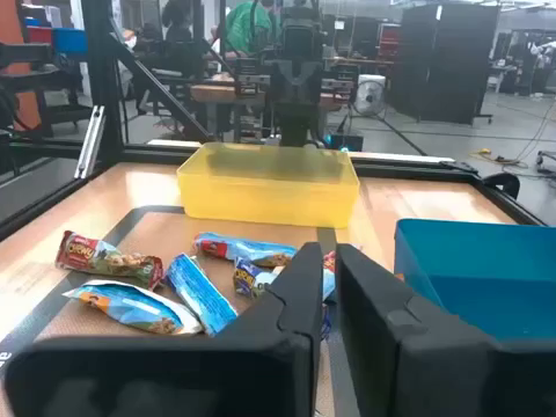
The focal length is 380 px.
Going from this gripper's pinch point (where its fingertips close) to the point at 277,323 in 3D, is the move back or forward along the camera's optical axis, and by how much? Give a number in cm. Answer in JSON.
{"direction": "back", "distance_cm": 4.5}

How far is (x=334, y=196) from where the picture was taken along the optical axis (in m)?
0.525

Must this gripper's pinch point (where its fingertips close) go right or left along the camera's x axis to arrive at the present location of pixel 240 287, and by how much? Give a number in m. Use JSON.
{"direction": "left", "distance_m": 0.051}

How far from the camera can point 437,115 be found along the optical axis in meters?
5.169

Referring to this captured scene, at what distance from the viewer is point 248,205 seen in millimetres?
531

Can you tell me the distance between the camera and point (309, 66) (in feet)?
1.763

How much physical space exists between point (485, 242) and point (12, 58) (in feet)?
2.852

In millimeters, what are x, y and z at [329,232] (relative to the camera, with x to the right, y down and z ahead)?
(72, 33, 522)

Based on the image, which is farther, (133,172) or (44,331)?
(133,172)

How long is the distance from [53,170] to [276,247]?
1.830ft

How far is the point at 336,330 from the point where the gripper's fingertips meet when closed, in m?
0.255

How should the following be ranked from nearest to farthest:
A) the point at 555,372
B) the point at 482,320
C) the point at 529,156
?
the point at 555,372, the point at 482,320, the point at 529,156

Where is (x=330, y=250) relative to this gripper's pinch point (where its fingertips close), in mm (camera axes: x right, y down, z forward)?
(54, 36, 369)

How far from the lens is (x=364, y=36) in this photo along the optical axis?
506.9cm

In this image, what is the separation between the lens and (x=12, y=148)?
762mm

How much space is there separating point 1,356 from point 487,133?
550.9 centimetres

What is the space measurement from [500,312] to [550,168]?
13.906 feet

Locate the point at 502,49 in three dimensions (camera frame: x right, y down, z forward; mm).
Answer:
(2880, -2044, 4657)

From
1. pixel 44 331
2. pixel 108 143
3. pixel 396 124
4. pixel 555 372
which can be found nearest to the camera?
pixel 555 372

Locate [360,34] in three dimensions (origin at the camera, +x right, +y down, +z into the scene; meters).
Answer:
(1.141, -2.392, 5.069)

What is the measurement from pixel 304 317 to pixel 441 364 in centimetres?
2.5

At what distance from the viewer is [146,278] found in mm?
375

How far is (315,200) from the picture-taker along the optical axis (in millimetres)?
527

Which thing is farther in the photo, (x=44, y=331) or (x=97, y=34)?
(x=97, y=34)

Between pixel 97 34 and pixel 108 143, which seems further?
pixel 108 143

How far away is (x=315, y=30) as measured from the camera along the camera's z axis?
1.774ft

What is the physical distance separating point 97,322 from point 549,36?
226.42 inches
